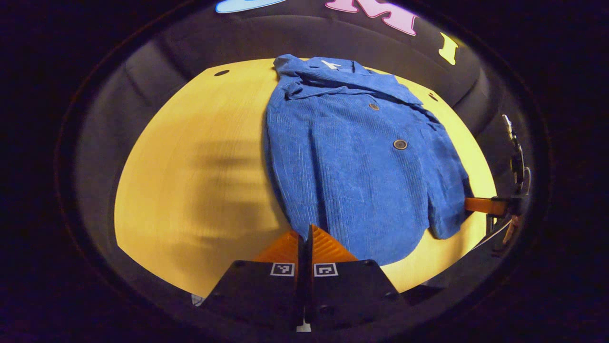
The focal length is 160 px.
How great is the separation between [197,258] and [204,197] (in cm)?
8.6

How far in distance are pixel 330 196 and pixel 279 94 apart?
0.718ft

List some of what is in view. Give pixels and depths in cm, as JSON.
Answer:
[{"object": "blue ribbed corduroy jacket", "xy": [352, 166], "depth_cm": 17.6}]

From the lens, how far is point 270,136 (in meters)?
0.188

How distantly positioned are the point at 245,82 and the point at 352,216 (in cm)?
37.7

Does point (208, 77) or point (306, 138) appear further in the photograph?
point (208, 77)

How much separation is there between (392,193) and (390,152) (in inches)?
2.72

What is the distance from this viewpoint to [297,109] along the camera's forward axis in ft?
0.737

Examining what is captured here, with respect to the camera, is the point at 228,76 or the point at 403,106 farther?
the point at 228,76

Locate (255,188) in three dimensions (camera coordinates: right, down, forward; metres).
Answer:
(-0.054, 0.017, 0.163)

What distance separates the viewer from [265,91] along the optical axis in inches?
10.07

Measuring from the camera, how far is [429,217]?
0.478ft

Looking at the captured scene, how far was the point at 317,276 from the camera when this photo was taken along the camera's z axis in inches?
2.45

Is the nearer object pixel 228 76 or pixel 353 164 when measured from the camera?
pixel 353 164

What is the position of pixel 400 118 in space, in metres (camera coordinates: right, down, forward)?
(0.185, -0.123, 0.232)

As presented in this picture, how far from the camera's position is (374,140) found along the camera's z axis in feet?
0.653

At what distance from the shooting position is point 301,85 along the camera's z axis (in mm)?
258

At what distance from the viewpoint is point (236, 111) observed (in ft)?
0.734
